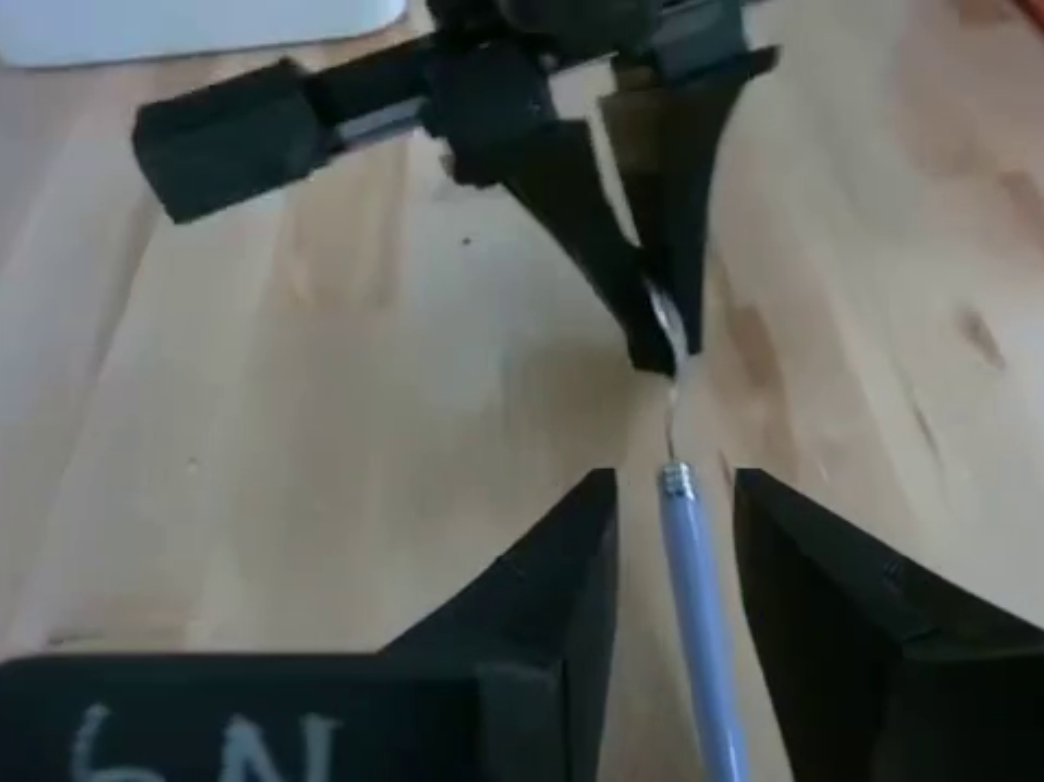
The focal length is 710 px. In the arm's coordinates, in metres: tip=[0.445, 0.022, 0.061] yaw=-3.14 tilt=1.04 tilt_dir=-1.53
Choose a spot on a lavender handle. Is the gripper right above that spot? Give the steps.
Lavender handle: at (692, 587)
Going straight down, the gripper lands at: (686, 624)
Gap right in the picture: about 0.001 m
Gap up in the picture: about 0.007 m
Picture right, in the arm's axes = (cos(yaw), sin(yaw)) = (cos(-3.14), sin(-3.14)) = (-1.000, -0.002)
Picture up, in the arm's axes = (-sin(yaw), cos(yaw)) = (0.002, -1.000)
Move = gap right * picture right + gap up * picture up = 0.001 * (-1.000, -0.002) + 0.007 * (0.002, -1.000) = (-0.001, -0.007) m
Target = tip + move = (0.445, 0.022) + (-0.001, -0.007) = (0.444, 0.015) m
Distance to move = sqrt((-0.001)^2 + (-0.007)^2) = 0.007 m
Lined up (within 0.02 m)? 0.007 < 0.02, so yes
